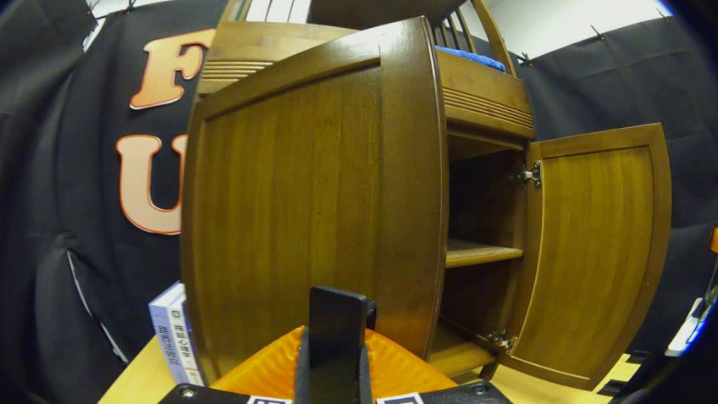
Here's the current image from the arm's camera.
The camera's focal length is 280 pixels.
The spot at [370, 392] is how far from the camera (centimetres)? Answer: 7.0
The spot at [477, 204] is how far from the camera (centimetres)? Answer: 57.8
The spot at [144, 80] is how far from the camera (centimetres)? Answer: 54.8
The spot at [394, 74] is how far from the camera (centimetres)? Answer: 13.6
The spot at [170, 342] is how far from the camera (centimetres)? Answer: 34.6
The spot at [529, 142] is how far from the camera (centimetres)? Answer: 42.2
